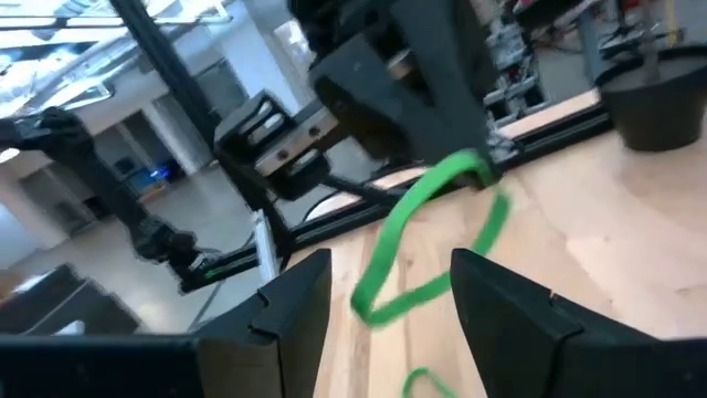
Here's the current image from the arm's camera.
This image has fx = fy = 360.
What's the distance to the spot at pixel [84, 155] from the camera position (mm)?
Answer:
617
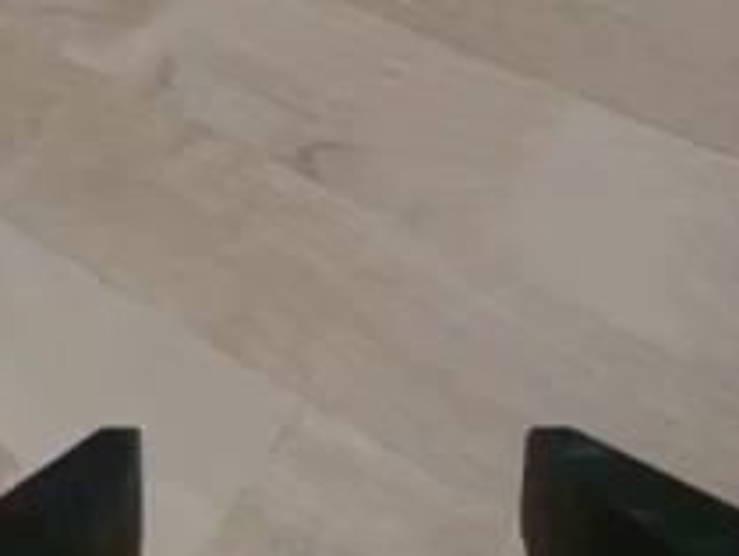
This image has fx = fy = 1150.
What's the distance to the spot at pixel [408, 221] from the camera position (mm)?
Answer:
260
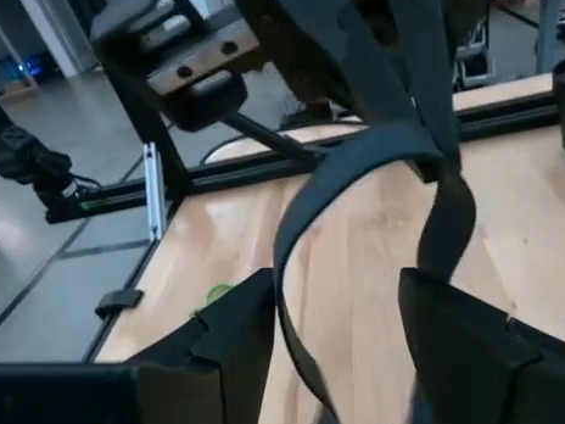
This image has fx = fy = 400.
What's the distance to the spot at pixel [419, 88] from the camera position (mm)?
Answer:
93
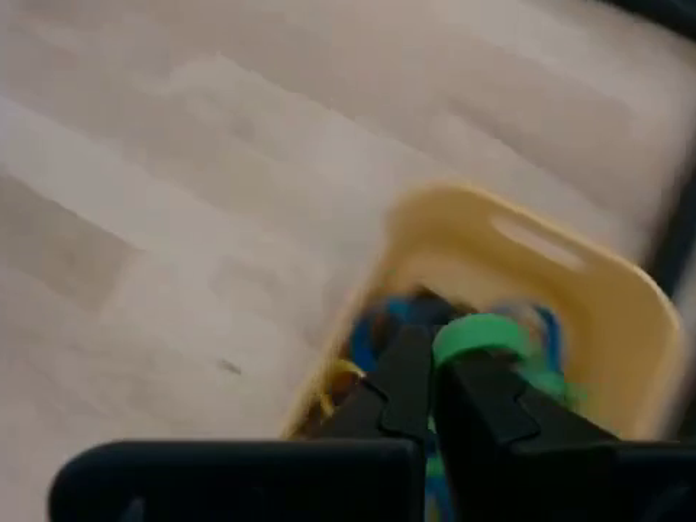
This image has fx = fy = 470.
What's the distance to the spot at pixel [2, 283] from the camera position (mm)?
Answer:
308
